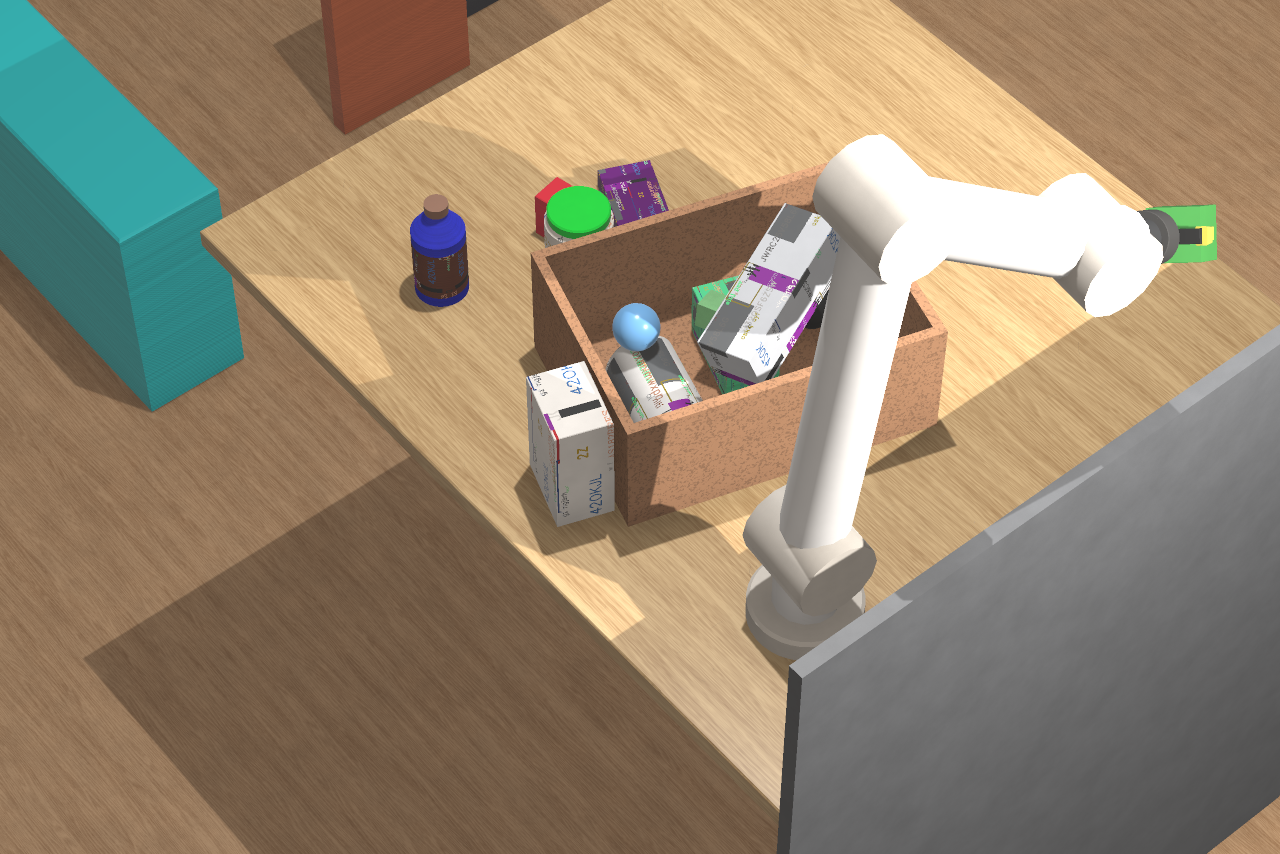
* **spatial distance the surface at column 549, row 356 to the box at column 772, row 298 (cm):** 31
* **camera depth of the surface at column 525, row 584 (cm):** 461
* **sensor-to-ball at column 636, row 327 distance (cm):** 355
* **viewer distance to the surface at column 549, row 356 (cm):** 365
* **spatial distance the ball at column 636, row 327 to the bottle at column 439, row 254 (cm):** 29
